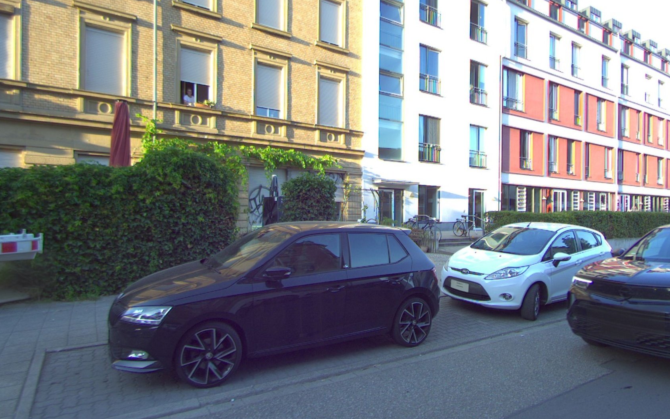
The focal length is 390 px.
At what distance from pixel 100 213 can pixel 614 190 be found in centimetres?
3702

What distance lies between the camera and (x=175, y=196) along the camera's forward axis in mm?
7600

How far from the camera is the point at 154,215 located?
736 centimetres

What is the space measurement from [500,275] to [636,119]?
37.6 m

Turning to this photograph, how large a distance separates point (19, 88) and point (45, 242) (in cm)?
814

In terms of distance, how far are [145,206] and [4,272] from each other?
7.29ft

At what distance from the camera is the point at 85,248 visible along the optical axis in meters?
6.84

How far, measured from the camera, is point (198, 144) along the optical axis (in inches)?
571

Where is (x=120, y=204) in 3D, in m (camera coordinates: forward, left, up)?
(7.11, 3.87, 0.08)

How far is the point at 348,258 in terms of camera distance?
4.41 meters

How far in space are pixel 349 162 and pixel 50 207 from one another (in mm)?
12910

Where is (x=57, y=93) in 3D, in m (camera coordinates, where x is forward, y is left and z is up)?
(12.41, 8.69, 3.49)

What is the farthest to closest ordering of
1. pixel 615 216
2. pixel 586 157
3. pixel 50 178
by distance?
pixel 586 157 → pixel 615 216 → pixel 50 178

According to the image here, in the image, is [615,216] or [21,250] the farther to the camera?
[615,216]

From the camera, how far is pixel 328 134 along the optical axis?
17640mm

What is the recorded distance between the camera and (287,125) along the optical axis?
16481 mm

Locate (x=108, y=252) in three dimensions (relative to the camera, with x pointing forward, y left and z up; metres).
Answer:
(7.07, 4.04, -0.75)

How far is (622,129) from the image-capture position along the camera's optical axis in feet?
108

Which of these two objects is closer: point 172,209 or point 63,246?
point 63,246

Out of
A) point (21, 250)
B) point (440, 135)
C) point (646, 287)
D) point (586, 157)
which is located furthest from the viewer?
point (586, 157)

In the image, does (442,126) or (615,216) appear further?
(442,126)

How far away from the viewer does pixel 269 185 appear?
13.6 m

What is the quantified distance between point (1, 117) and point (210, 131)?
19.7ft
